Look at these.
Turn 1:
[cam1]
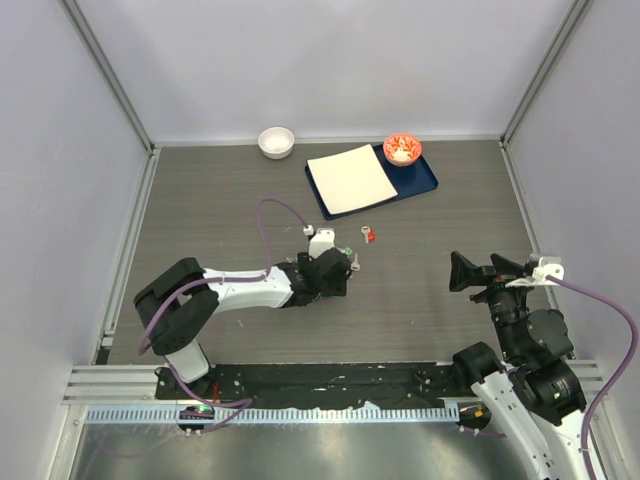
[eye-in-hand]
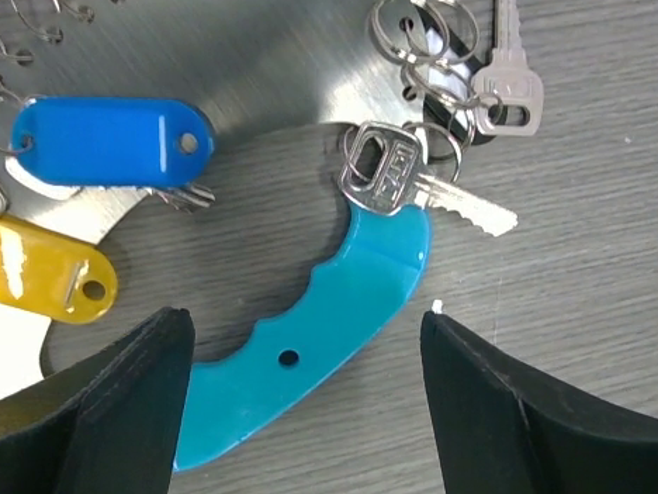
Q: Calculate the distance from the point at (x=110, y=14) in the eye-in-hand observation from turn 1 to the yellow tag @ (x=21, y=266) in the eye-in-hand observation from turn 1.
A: ~70 mm
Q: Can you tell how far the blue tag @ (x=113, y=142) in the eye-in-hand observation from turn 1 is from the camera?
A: ~134 mm
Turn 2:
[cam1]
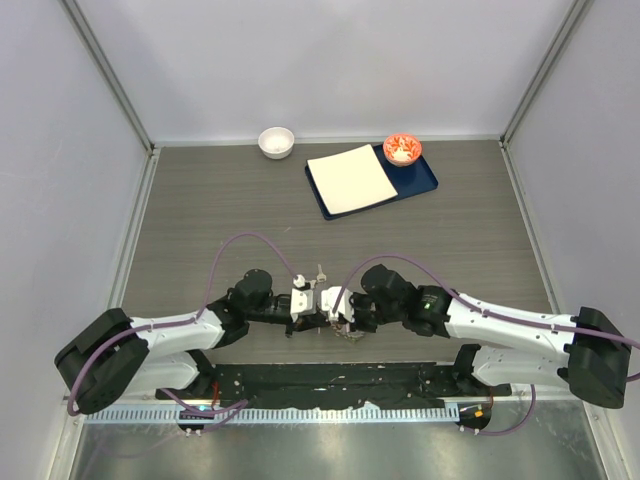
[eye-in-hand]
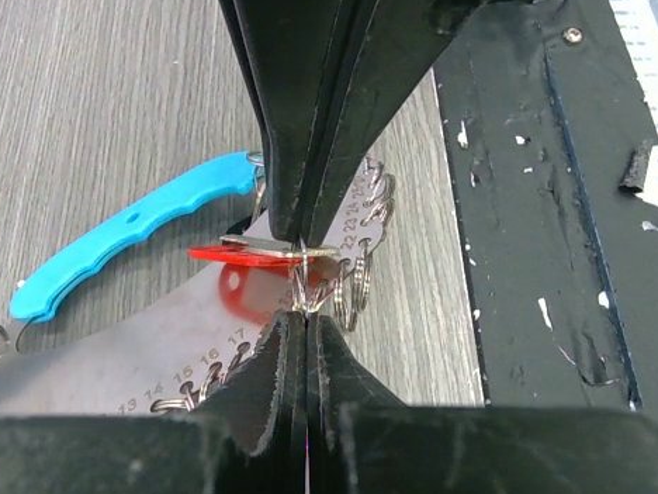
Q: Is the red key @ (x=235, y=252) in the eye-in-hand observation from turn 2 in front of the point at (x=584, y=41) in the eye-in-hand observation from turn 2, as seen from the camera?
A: Yep
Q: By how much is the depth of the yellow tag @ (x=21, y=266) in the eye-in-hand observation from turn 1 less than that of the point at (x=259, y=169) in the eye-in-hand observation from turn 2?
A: 102 mm
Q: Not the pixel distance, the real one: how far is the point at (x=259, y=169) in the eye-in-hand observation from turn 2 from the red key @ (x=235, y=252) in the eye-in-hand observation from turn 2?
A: ~81 mm
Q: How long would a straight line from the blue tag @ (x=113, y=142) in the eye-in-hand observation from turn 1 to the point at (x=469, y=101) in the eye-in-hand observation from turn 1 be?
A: ~102 mm
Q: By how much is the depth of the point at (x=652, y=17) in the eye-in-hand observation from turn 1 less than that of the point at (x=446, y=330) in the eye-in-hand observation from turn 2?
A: 57 mm
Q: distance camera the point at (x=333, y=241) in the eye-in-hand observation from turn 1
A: ~165 mm
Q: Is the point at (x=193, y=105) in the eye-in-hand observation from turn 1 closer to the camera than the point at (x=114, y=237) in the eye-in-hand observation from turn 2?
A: Yep
